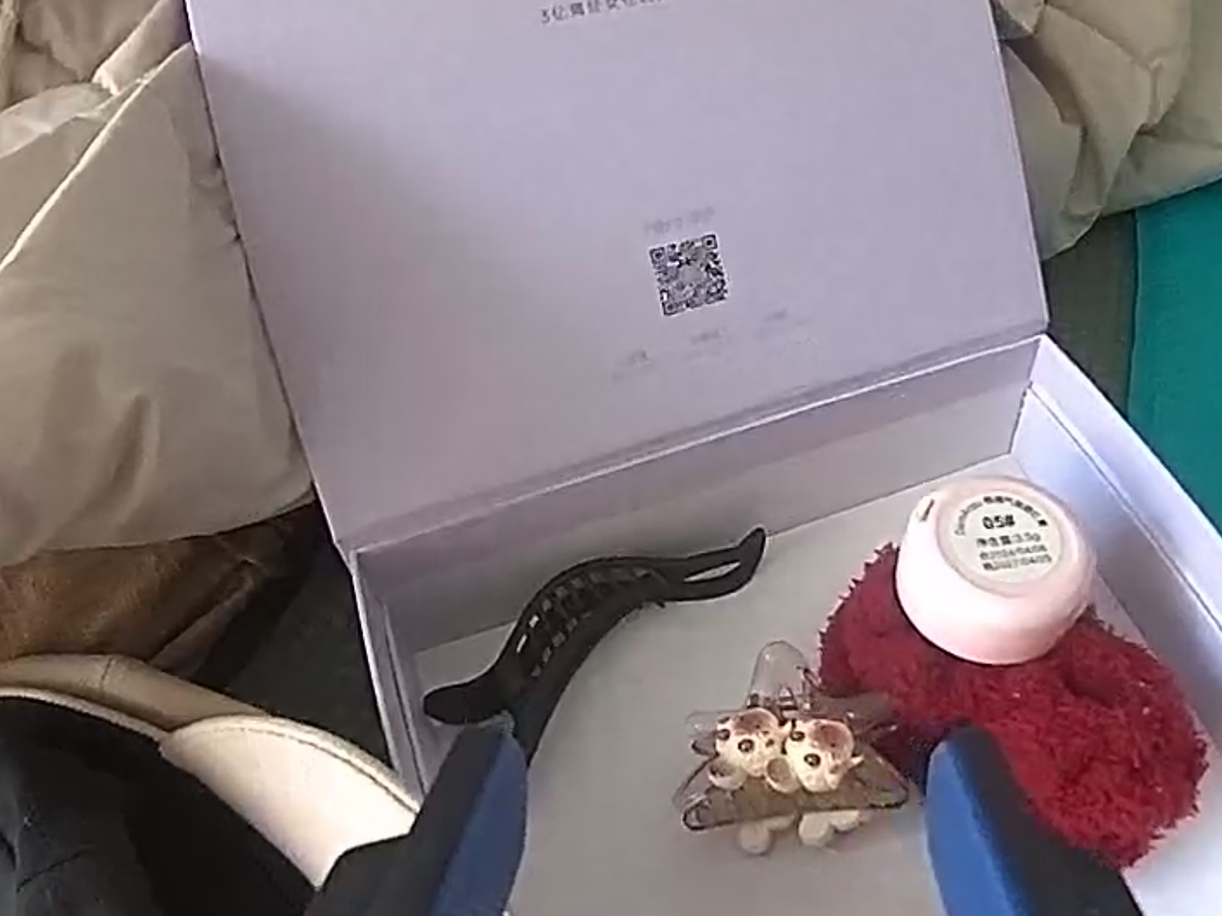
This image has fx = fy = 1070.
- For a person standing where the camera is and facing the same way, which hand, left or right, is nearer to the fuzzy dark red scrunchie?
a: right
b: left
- a
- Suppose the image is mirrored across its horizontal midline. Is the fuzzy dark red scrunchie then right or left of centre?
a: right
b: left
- a
